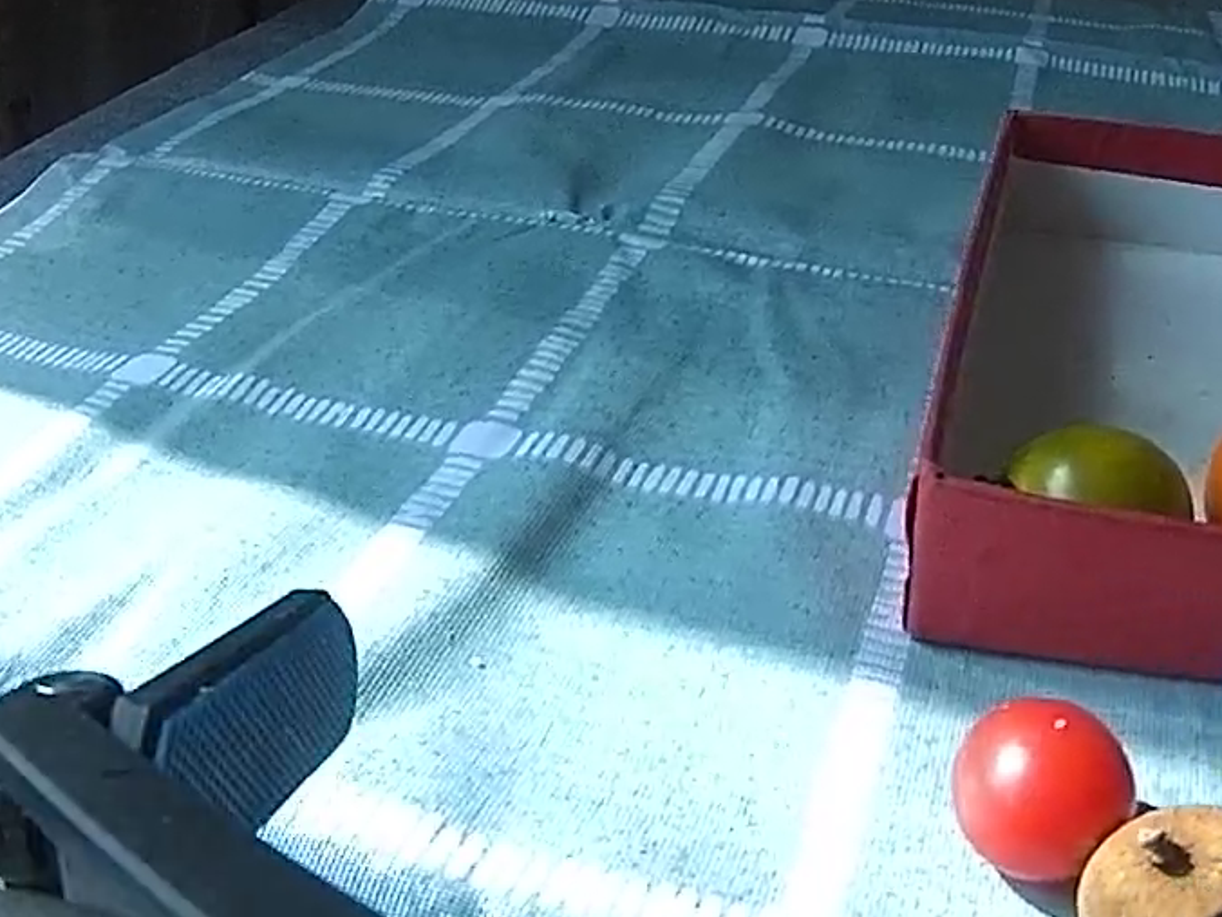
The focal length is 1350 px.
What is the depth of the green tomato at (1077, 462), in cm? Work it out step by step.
Physical span ~ 3.1 cm
Edges: (1013, 454), (1187, 478)
Span in the image = sqrt((1187 - 1013)**2 + (478 - 454)**2) = 176 px
Distance = focal length * physical span / span in the image = 1350 * 3.1 / 176 = 23.8 cm
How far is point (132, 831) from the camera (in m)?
0.074
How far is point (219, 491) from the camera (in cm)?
25.0
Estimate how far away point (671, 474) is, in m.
0.270
